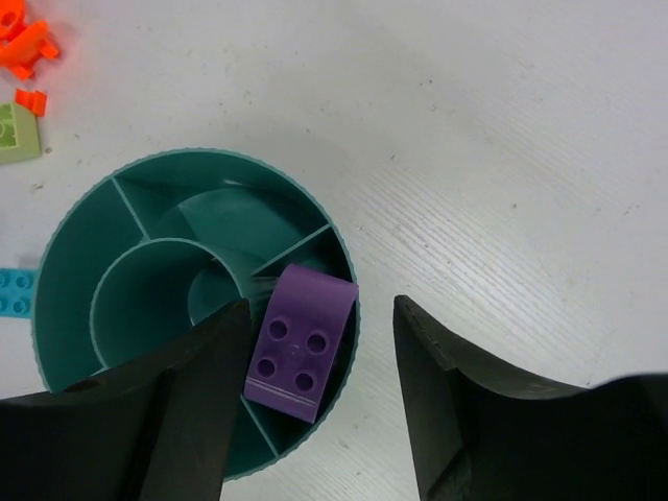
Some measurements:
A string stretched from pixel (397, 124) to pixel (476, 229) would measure 9 cm.
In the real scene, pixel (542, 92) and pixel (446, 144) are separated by 7 cm, point to point.
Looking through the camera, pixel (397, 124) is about 28 cm away.
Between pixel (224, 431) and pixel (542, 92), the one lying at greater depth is pixel (542, 92).
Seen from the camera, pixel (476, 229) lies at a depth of 27 cm.
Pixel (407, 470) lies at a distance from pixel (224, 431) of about 19 cm.
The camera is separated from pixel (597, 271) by 26 cm.
